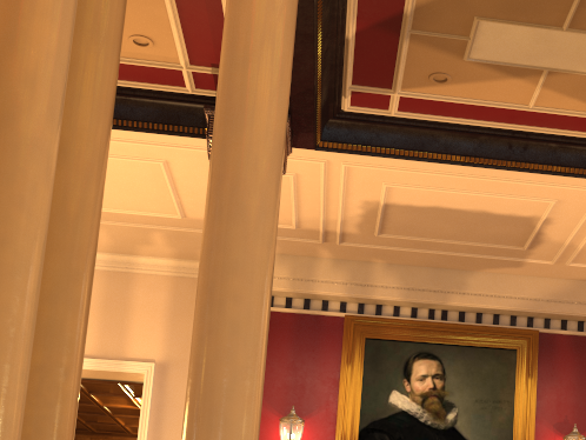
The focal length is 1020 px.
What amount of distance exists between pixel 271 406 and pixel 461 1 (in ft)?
22.3

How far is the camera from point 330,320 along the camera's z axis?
13.2m

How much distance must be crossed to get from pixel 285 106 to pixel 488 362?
27.4 ft

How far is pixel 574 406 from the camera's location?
12762 mm

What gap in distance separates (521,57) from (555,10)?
663 mm

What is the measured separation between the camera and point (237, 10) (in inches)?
215

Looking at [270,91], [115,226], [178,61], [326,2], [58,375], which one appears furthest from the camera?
[115,226]

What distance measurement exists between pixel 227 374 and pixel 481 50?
4.07m

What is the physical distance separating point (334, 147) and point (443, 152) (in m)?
0.93

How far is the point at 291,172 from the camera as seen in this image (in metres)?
10.7

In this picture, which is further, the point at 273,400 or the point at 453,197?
the point at 273,400

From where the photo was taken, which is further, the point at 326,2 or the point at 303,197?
the point at 303,197

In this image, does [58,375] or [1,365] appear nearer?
[1,365]

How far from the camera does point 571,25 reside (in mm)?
7465

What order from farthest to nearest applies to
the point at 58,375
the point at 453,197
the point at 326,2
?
the point at 453,197, the point at 326,2, the point at 58,375

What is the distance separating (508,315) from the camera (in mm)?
13250

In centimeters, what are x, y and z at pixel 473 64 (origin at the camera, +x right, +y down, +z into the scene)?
(137, -119, 813)

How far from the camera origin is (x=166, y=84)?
9.06 metres

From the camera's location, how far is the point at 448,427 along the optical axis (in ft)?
41.6

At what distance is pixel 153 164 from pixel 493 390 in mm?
5077

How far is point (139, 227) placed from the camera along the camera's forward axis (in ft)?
41.8

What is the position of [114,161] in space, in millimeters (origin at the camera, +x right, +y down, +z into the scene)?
(-1733, -524, 10985)

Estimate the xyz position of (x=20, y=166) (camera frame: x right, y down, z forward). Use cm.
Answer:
(-101, -18, 427)
